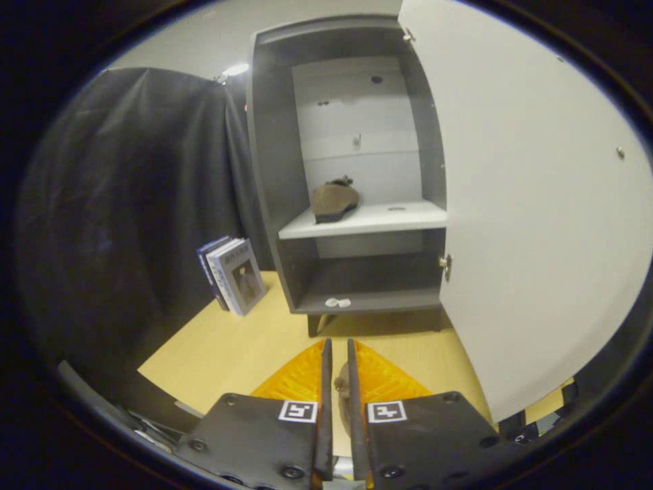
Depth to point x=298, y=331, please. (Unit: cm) I'd say 59.4 centimeters.
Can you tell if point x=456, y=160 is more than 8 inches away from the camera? yes
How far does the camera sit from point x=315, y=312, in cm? 48.5 centimeters from the camera.
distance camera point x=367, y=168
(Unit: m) 0.619 meters or so.
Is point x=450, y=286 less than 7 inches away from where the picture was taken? no
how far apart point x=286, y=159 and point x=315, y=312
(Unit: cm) Just about 42.4 centimeters.
